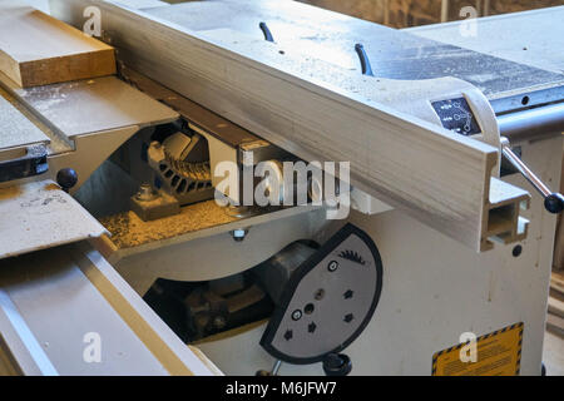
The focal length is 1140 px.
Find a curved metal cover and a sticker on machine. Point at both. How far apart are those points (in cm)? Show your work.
Curved metal cover: pixel (335, 305), depth: about 173.7 cm
Sticker on machine: pixel (485, 355), depth: about 197.6 cm
Offset in the image plane: about 29.3 cm
Depth offset = 197.6 - 173.7 = 23.9 cm
Straight-line distance = sqrt(offset in the image plane^2 + depth offset^2) = sqrt(29.3^2 + 23.9^2) = 37.8 cm
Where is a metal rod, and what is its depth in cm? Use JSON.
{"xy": [525, 171], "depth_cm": 144.5}
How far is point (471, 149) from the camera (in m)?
1.264
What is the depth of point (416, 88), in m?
1.502
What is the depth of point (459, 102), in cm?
149.2
